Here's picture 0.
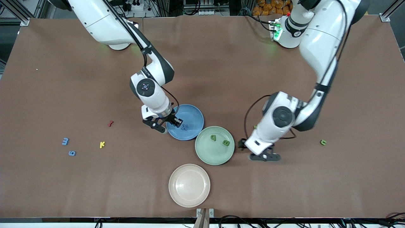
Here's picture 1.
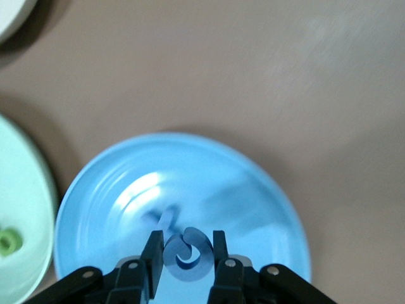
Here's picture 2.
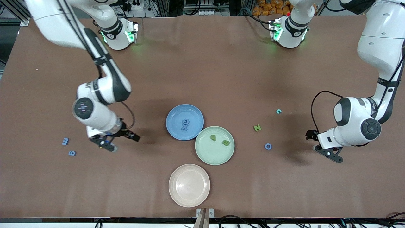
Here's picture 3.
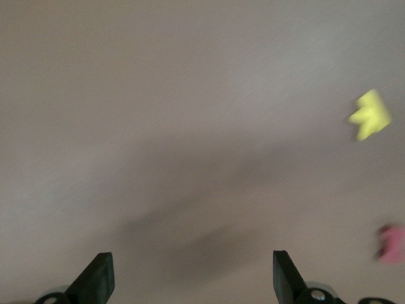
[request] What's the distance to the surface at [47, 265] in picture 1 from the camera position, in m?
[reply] 0.209 m from the camera.
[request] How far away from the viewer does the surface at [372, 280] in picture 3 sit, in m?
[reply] Roughly 0.245 m.
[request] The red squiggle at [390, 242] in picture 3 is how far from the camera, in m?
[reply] The depth is 0.239 m.
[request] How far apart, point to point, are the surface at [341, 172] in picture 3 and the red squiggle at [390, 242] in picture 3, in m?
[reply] It comes to 0.082 m.
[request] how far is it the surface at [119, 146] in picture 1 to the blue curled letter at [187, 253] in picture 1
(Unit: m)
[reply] Estimated: 0.097 m.
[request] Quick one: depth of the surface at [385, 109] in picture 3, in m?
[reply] I'd say 0.226 m.
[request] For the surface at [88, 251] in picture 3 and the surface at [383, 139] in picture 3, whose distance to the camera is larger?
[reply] The surface at [88, 251] in picture 3, I'd say.
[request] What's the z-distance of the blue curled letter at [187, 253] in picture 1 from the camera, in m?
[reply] Somewhere near 0.145 m.
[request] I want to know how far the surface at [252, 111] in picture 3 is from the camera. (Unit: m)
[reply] I'd estimate 0.238 m.
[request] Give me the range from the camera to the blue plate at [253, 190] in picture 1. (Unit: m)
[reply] Its depth is about 0.194 m.
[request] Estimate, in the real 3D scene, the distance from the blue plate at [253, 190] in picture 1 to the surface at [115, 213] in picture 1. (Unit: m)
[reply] I get 0.119 m.
